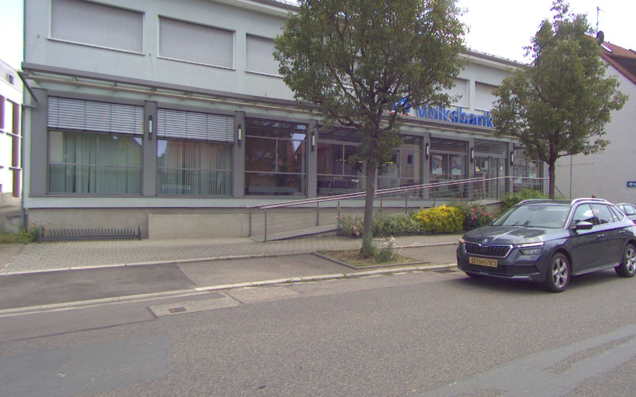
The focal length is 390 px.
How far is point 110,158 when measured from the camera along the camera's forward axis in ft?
39.7

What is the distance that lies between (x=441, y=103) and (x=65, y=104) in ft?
35.1

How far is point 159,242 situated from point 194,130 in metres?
4.13

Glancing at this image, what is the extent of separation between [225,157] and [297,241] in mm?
4576

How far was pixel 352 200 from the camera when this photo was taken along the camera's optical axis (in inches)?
632

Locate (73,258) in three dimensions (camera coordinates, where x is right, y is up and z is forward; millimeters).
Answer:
(-5252, -1233, 8304)

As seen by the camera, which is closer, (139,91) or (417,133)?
(139,91)

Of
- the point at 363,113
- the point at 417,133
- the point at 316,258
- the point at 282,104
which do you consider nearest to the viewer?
the point at 316,258

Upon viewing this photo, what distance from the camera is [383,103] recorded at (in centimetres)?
924

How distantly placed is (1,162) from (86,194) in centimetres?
3024

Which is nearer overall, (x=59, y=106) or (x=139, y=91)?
(x=59, y=106)

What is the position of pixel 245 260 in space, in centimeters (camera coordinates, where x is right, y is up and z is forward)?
(-166, -137, 888)

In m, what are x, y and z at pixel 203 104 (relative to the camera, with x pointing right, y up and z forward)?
(-3.88, 3.05, 13.11)

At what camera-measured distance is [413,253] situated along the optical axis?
10473mm

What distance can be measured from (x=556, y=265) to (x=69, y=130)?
13044 millimetres

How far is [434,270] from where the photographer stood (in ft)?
27.8

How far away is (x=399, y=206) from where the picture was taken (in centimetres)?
1740

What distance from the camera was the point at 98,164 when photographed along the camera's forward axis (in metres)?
11.8

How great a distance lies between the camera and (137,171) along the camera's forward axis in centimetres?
1225

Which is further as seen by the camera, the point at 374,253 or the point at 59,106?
the point at 59,106

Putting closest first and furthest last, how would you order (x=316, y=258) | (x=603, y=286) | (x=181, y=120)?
(x=603, y=286) → (x=316, y=258) → (x=181, y=120)

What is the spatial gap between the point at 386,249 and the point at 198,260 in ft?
14.8

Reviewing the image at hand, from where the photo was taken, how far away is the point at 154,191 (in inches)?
494
